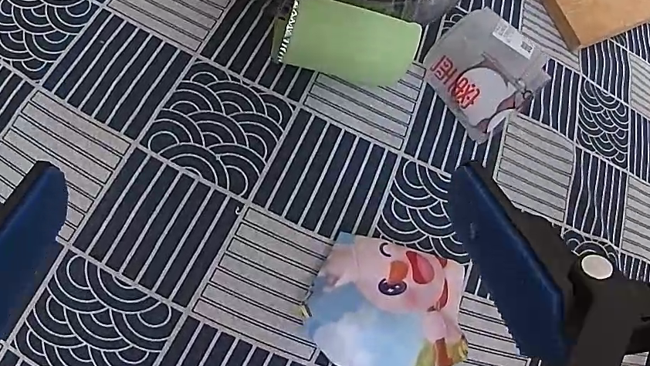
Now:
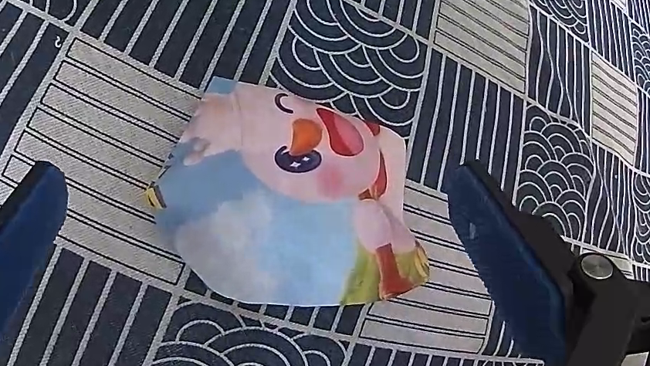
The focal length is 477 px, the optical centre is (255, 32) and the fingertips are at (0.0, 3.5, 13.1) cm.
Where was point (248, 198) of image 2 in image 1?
[360, 311]
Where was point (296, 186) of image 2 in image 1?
[389, 303]
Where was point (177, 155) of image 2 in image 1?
[317, 284]
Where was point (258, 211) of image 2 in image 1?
[366, 317]
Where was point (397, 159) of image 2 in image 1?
[457, 282]
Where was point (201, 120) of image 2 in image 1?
[332, 262]
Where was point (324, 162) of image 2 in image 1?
[408, 288]
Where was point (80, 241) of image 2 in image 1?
[252, 335]
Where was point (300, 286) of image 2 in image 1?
[387, 359]
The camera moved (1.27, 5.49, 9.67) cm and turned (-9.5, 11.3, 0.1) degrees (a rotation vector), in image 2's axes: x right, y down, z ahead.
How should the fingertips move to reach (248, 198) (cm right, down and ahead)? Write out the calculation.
In image 1: (360, 311)
Lens distortion: too large to triangulate
Depth ≈ 14.2 cm
Right of the camera ≈ -0.2 cm
Down from the camera ≈ 5.2 cm
Offset = (right, down, depth) − fingertips = (-0.2, 5.2, 14.2) − (0.0, 3.5, 13.1) = (-0.2, 1.7, 1.1) cm
If I closed now, would that point be between the fingertips? no
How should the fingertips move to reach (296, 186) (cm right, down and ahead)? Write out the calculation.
In image 1: (389, 303)
Lens distortion: too large to triangulate
Depth ≈ 14.6 cm
Right of the camera ≈ 1.3 cm
Down from the camera ≈ 4.9 cm
Offset = (right, down, depth) − fingertips = (1.3, 4.9, 14.6) − (0.0, 3.5, 13.1) = (1.3, 1.4, 1.5) cm
If I closed now, would that point be between the fingertips? maybe
